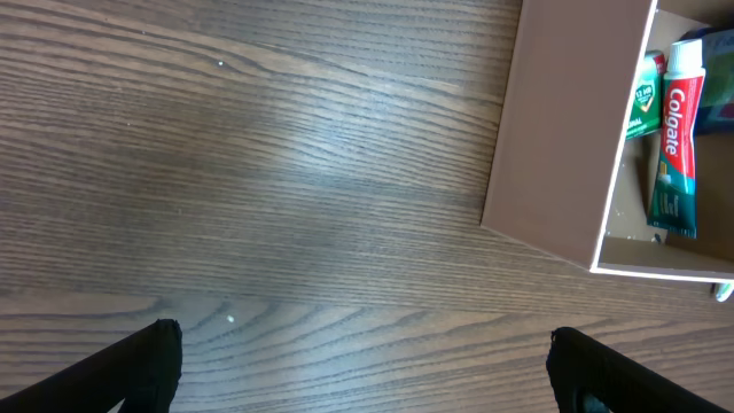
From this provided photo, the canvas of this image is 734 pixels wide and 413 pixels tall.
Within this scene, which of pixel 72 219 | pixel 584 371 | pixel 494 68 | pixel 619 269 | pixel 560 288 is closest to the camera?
pixel 584 371

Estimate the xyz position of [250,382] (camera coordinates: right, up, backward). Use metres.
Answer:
(-0.081, -0.120, -0.255)

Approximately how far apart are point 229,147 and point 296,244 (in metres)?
0.074

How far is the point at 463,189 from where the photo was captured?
0.270 m

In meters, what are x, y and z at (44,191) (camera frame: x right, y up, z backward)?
(-0.182, 0.009, -0.207)

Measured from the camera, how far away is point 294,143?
23.6 centimetres

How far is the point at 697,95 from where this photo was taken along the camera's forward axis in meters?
0.250

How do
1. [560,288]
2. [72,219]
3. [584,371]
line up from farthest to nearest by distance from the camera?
[560,288]
[72,219]
[584,371]

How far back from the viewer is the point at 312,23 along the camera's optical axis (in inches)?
8.92

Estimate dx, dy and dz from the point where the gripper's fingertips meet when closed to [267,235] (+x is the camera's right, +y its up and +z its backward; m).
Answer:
(-0.064, 0.016, -0.146)

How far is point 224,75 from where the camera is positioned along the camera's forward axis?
0.219 meters

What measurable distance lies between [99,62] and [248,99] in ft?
0.263

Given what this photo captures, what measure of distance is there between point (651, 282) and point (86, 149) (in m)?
0.443

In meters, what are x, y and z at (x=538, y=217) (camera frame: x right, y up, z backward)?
(0.100, -0.006, -0.219)

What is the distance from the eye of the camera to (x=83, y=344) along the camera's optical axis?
22.5 centimetres

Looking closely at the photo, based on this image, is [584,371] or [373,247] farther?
[373,247]

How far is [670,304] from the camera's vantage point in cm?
34.1

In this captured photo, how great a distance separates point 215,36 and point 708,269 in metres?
0.321

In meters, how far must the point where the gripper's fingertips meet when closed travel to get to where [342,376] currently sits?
0.199

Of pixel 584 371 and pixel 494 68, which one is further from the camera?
pixel 494 68

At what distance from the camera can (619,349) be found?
0.335 meters

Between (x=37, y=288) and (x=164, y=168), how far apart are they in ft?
0.330

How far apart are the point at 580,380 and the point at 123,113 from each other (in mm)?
244

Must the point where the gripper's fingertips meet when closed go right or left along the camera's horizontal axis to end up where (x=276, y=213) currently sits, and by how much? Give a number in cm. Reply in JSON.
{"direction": "left", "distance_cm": 5.8}

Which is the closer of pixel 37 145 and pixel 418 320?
pixel 37 145

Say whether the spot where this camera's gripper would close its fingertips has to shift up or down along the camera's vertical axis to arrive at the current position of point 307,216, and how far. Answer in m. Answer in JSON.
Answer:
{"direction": "up", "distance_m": 0.028}

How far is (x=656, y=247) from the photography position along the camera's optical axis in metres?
0.298
